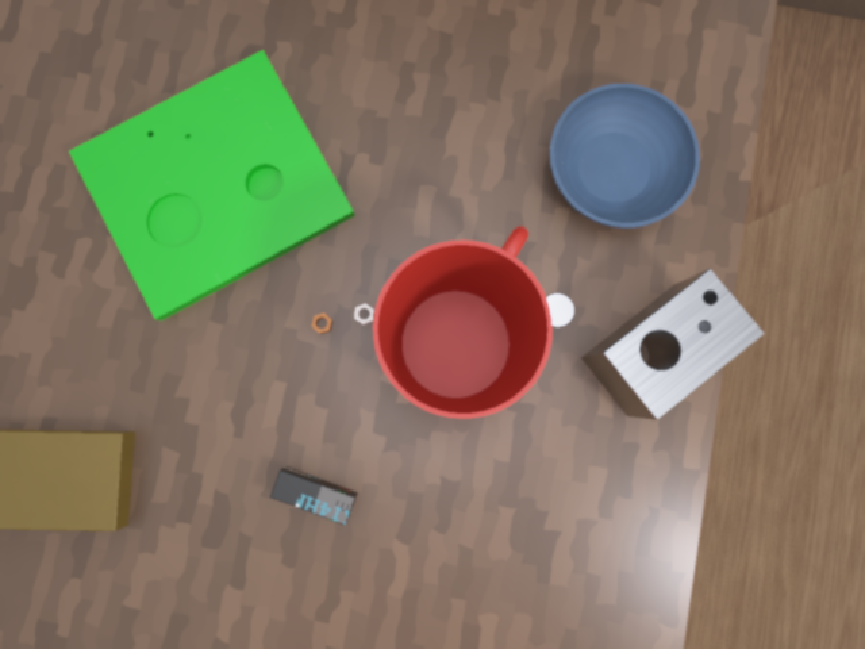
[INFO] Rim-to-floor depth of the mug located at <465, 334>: 107 mm
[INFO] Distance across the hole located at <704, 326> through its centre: 8 mm
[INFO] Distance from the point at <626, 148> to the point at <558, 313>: 132 mm
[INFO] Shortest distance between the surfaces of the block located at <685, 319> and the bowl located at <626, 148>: 44 mm
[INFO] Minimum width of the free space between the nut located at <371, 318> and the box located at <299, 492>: 109 mm
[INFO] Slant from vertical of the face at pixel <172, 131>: 90°
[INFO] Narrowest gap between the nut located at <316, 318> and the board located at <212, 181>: 51 mm
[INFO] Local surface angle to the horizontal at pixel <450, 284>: 81°
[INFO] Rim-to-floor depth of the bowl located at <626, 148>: 24 mm
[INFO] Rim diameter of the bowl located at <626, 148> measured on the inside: 97 mm
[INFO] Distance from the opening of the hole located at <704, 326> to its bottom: 14 mm
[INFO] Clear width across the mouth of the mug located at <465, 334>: 89 mm
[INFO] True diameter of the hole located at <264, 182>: 27 mm
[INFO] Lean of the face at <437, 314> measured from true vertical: 90°
